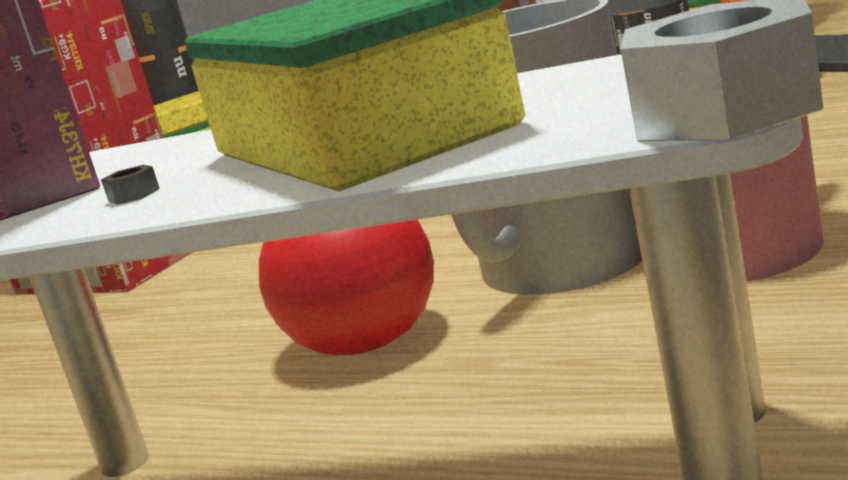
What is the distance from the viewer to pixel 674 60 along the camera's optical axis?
0.740 ft

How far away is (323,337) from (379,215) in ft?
0.66

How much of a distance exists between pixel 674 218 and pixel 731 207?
3.86 inches

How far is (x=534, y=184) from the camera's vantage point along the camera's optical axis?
24.0cm

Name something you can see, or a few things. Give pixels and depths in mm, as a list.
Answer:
- nut (722, 70): 220 mm

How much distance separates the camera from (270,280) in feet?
1.47

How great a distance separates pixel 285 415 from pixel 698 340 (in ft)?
0.73

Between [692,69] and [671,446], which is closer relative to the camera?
[692,69]

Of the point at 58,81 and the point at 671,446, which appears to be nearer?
the point at 58,81

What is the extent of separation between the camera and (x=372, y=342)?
1.478 feet

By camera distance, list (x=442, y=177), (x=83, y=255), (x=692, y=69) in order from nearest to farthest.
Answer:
(x=692, y=69) < (x=442, y=177) < (x=83, y=255)

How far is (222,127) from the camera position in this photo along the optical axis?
1.030 ft

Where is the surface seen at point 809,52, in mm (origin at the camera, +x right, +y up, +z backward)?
(78, 38, -225)

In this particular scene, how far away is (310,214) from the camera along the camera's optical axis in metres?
0.26

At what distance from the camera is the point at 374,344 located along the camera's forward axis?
45.3cm

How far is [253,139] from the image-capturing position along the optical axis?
0.29 m

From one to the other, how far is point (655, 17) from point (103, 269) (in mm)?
338

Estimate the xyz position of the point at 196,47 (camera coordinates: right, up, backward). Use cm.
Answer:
(-6.3, 5.3, -30.9)
